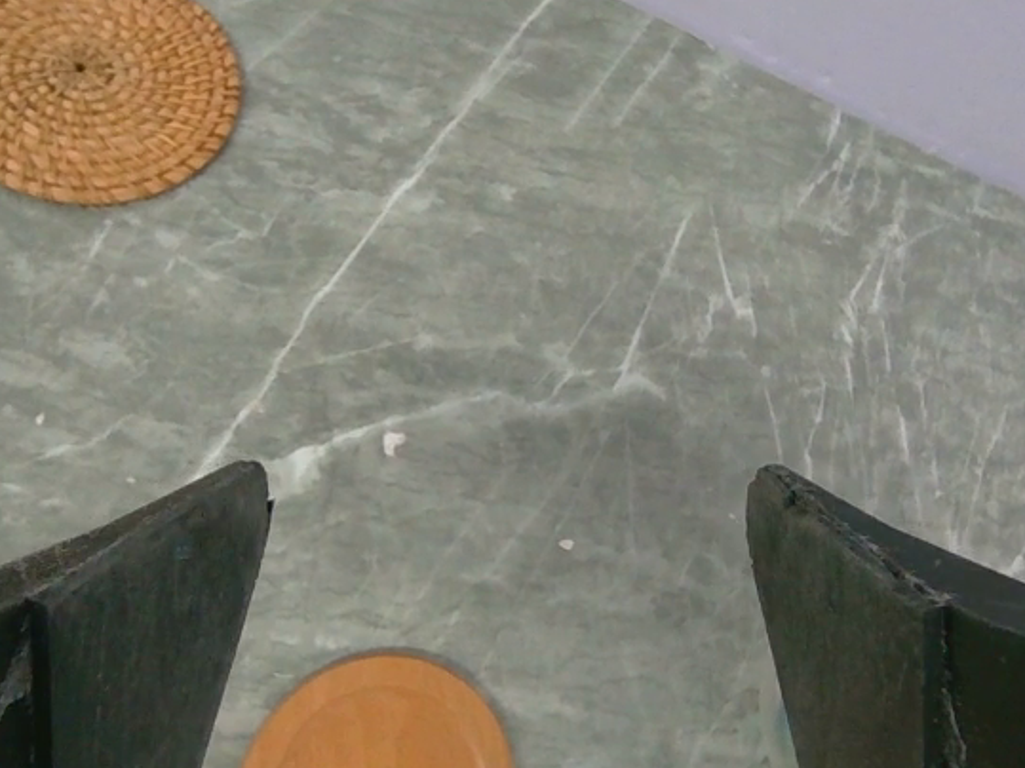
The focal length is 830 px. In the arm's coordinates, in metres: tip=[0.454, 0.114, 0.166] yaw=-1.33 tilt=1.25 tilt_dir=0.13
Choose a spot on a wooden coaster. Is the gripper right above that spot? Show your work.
Wooden coaster: at (379, 753)
Spot straight below the gripper: (382, 580)
Offset right in the picture: about 0.003 m
Offset up in the picture: about -0.055 m
Picture right, in the arm's axes = (cos(yaw), sin(yaw)) = (cos(-1.33), sin(-1.33)) = (0.238, -0.971)
Picture up, in the arm's axes = (-sin(yaw), cos(yaw)) = (0.971, 0.238)
Move = offset right * picture right + offset up * picture up = 0.003 * (0.238, -0.971) + (-0.055) * (0.971, 0.238) = (-0.053, -0.016) m
Goal = tip + move = (0.454, 0.114) + (-0.053, -0.016) = (0.401, 0.098) m
Length of the move = sqrt((-0.053)^2 + (-0.016)^2) = 0.055 m
Lined up (within 0.02 m)? 0.055 >= 0.02, so no
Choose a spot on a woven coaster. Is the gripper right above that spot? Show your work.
Woven coaster: at (77, 82)
Spot straight below the gripper: (382, 580)
Offset right in the picture: about -0.126 m
Offset up in the picture: about 0.172 m
Picture right, in the arm's axes = (cos(yaw), sin(yaw)) = (cos(-1.33), sin(-1.33)) = (0.238, -0.971)
Picture up, in the arm's axes = (-sin(yaw), cos(yaw)) = (0.971, 0.238)
Move = offset right * picture right + offset up * picture up = -0.126 * (0.238, -0.971) + 0.172 * (0.971, 0.238) = (0.137, 0.163) m
Goal = tip + move = (0.454, 0.114) + (0.137, 0.163) = (0.591, 0.277) m
Length of the move = sqrt(0.137^2 + 0.163^2) = 0.213 m
Lined up (within 0.02 m)? 0.213 >= 0.02, so no
